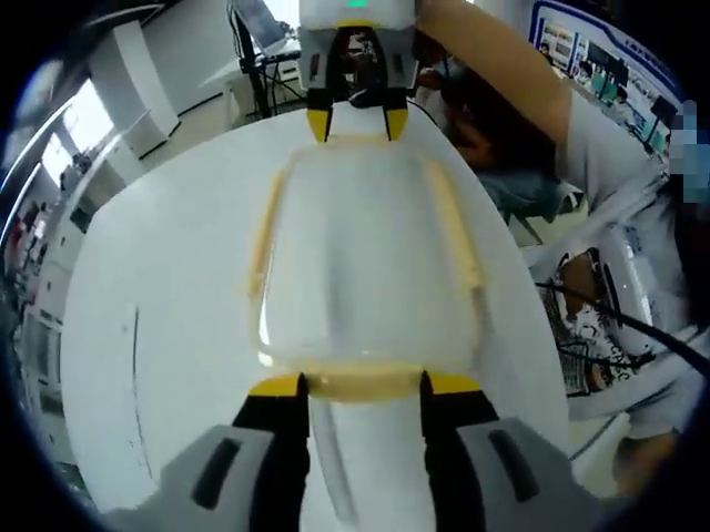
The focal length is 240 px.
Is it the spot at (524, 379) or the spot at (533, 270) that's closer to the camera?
The spot at (524, 379).

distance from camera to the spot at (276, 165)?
36 cm.

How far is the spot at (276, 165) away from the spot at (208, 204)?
14 cm.

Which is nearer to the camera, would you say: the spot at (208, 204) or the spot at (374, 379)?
The spot at (374, 379).

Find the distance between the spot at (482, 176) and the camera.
59 cm.

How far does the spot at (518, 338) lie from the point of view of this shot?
20 cm.

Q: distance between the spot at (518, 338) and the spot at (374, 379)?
19 cm.

